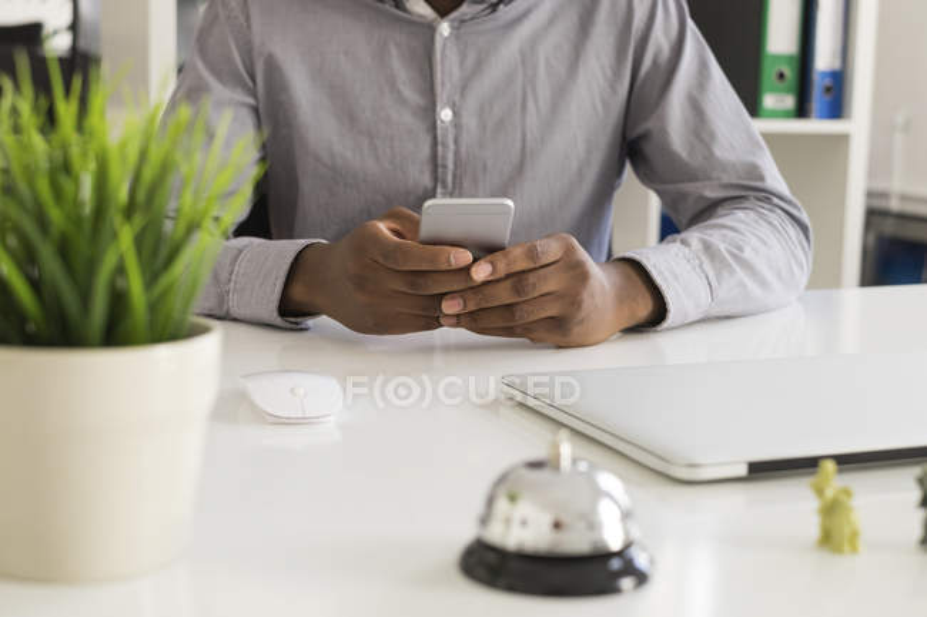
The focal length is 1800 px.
Question: What is the real-world size of the small green figurine at pixel (835, 512) at its longest?
Answer: Approximately 49 millimeters

Question: From this photo, how wide is the shirt cuff at pixel (264, 282)?
Answer: Approximately 70 millimeters

Question: Judging by the image, how wide do you think the silver service bell is?
Answer: Approximately 79 millimeters

Question: Is the white computer mouse nearer to the camera than the shirt cuff at pixel (264, 282), or the other way round?
Answer: The white computer mouse

Question: For this image, determine the depth of the silver service bell.
Answer: Approximately 856 millimeters

Question: I want the one farther from the camera, the small green figurine at pixel (835, 512) or the white smartphone.
Answer: The white smartphone

